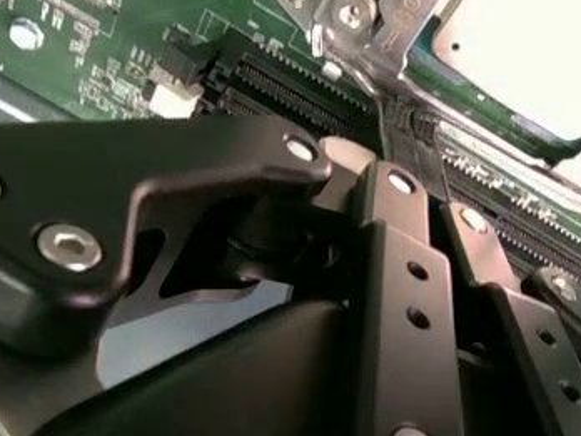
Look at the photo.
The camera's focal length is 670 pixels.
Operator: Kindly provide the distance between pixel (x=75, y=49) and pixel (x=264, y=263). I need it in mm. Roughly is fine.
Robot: About 85 millimeters, straight-line.
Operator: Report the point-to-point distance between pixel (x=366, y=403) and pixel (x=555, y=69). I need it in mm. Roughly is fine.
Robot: They're about 89 millimeters apart.
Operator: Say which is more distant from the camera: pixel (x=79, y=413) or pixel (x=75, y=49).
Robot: Farther: pixel (x=75, y=49)
